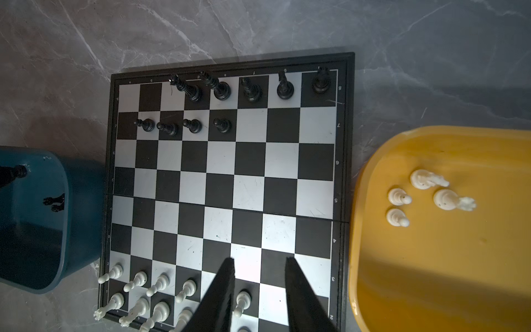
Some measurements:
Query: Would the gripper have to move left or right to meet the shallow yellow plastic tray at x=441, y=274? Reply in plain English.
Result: For alignment with the shallow yellow plastic tray at x=441, y=274, the direction of travel is right.
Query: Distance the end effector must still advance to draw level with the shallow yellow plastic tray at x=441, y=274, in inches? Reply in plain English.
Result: In the pointing direction, the distance still to close between the jaws and the shallow yellow plastic tray at x=441, y=274 is 1.9 in.
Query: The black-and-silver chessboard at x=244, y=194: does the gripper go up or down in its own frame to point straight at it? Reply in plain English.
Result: In the gripper frame, pointing straight at the black-and-silver chessboard at x=244, y=194 requires the gripper to move down.
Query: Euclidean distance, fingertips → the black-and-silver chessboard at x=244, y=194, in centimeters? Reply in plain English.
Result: The black-and-silver chessboard at x=244, y=194 sits 11.8 cm from the gripper's fingertips.
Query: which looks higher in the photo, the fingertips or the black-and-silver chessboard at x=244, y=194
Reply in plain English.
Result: The black-and-silver chessboard at x=244, y=194 is higher in the photo.
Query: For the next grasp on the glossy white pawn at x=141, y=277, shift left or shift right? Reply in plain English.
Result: With the gripper as reference, the glossy white pawn at x=141, y=277 sits to the left.
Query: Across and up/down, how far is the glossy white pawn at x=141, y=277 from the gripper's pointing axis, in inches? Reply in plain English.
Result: The sideways and vertical offset from the gripper's axis to the glossy white pawn at x=141, y=277 is 5.8 in to the left and 5.6 in down.
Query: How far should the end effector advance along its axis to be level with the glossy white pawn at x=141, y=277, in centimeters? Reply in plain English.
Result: For the fingertips to be even with the glossy white pawn at x=141, y=277, the arm must advance 8.8 cm.
